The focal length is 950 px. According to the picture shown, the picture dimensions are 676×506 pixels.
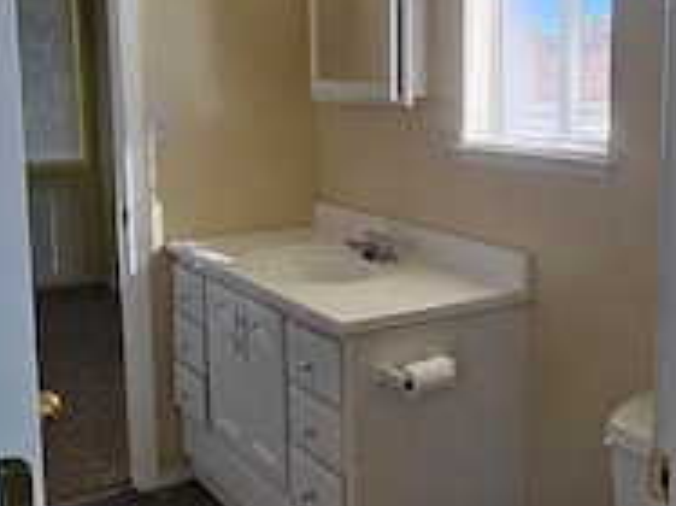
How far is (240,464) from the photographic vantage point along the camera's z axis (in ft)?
9.66

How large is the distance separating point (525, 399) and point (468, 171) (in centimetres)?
64

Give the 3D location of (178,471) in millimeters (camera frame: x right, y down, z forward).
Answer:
(-508, 731, 3417)

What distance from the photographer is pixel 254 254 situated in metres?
3.04

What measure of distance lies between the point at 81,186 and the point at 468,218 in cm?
378

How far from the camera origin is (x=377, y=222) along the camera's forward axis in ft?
10.0

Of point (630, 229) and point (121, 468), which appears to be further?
point (121, 468)

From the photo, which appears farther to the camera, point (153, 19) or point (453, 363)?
point (153, 19)

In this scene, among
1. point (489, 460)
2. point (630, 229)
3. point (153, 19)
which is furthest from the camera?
point (153, 19)

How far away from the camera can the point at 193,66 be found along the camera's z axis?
318cm

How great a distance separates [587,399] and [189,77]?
66.7 inches

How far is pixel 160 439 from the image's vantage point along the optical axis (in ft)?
11.1

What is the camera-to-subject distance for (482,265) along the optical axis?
255 centimetres

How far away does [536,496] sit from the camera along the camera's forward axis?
249cm

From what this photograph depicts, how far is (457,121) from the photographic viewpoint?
2625mm

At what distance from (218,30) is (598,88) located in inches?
58.0

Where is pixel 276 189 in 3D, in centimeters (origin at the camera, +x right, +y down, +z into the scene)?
(-19, -23, 340)

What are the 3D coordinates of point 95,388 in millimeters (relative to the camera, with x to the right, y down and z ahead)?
(-1003, 569, 4371)

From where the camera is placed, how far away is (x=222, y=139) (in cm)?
328

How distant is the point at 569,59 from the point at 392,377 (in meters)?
0.88

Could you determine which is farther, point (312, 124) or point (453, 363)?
point (312, 124)

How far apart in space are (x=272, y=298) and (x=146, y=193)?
0.85 m

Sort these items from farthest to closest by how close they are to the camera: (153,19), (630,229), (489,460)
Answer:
(153,19) > (489,460) > (630,229)
